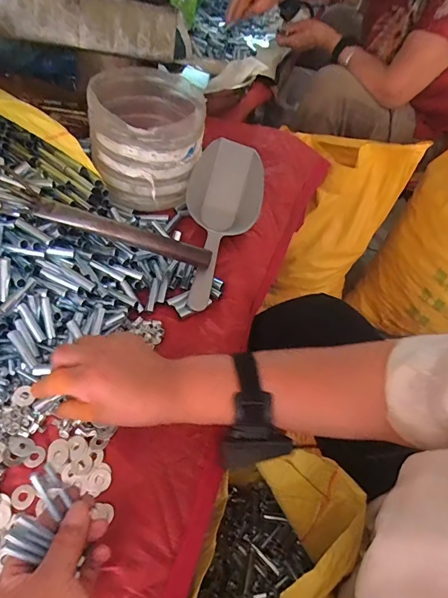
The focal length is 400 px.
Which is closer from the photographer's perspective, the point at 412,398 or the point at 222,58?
the point at 412,398

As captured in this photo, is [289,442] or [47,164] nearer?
[289,442]

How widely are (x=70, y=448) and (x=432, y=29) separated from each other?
0.974 metres

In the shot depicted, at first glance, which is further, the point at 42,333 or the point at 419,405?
the point at 42,333

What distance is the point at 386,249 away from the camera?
1.012 metres

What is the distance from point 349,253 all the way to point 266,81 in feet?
1.381

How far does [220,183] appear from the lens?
2.008ft

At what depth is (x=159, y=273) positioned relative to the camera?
0.540 metres

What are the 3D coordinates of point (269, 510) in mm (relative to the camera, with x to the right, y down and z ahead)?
(62, 284, 529)

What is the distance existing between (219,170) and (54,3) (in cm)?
32.1

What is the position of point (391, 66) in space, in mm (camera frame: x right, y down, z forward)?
(363, -506, 882)

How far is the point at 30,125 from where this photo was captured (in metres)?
0.501

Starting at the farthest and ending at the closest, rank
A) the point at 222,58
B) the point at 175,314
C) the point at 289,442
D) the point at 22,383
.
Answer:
the point at 222,58 > the point at 175,314 > the point at 22,383 > the point at 289,442

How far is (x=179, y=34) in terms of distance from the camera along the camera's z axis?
2.457 feet

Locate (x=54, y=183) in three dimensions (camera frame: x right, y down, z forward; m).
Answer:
(-0.212, -0.144, 0.496)

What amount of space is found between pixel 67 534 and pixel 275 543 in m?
0.316

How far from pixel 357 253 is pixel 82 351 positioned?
0.696m

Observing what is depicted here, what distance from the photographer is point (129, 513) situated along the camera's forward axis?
36.2cm

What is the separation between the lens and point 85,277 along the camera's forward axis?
1.571 feet

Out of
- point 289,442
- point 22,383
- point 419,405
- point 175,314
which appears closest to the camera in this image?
point 419,405

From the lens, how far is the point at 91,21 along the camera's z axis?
1.927 feet

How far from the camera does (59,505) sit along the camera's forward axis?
310 millimetres

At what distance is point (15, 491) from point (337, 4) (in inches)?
50.60
